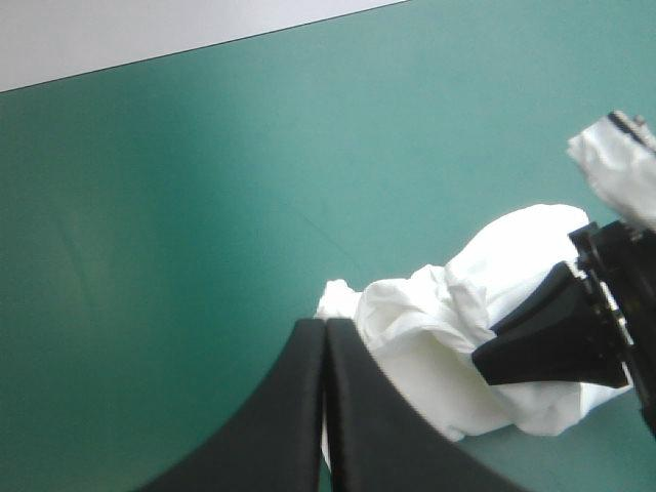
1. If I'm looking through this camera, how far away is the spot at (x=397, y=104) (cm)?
around 54.2 centimeters
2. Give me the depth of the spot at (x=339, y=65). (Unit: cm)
around 56.7 centimeters
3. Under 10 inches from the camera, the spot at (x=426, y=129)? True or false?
false
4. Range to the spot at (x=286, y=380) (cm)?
around 8.7 centimeters
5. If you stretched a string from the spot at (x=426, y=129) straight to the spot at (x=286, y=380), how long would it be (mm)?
around 470 millimeters
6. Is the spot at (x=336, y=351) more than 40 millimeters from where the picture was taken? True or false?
true
